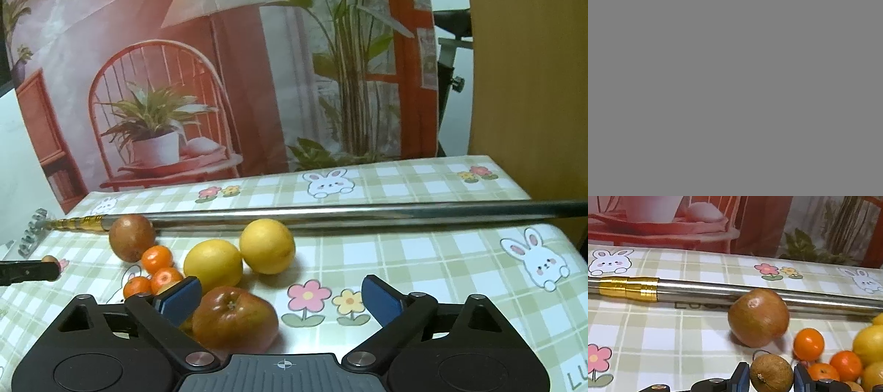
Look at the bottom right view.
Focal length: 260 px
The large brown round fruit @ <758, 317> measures 6.5 cm across.
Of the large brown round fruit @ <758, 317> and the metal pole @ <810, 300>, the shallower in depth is the large brown round fruit.
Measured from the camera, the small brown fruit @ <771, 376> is 14.7 cm away.
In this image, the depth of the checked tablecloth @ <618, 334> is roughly 25.3 cm.
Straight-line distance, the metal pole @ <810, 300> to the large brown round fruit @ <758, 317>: 11.3 cm.
